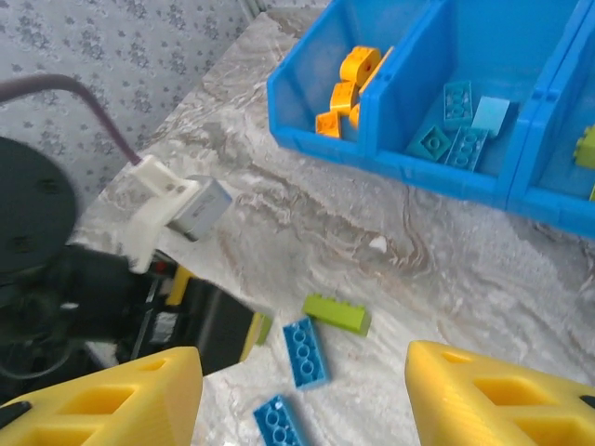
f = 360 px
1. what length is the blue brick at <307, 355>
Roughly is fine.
6cm
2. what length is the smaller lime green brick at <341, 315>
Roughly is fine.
7cm
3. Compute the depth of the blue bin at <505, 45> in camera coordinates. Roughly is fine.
45cm
